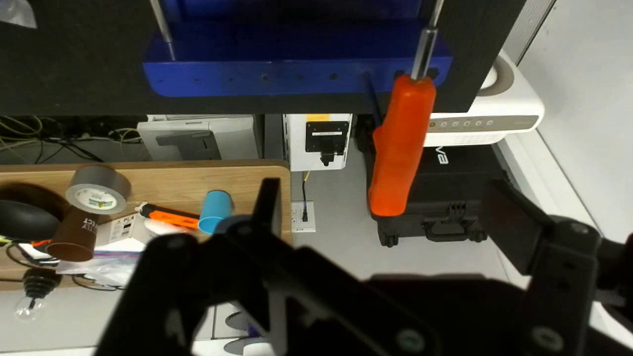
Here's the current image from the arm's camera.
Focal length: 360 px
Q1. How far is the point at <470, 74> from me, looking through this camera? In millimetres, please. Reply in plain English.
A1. The point at <470, 74> sits 319 millimetres from the camera.

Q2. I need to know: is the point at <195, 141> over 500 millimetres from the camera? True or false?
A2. True

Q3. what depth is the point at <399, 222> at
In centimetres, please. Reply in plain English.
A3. Relative to the camera, the point at <399, 222> sits at a depth of 106.3 centimetres.

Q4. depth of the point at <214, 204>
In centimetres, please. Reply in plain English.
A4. The camera is separated from the point at <214, 204> by 76.9 centimetres.

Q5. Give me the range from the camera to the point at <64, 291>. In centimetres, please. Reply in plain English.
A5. From the lens, the point at <64, 291> is about 112.1 centimetres away.

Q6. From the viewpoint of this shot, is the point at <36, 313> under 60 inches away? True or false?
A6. True

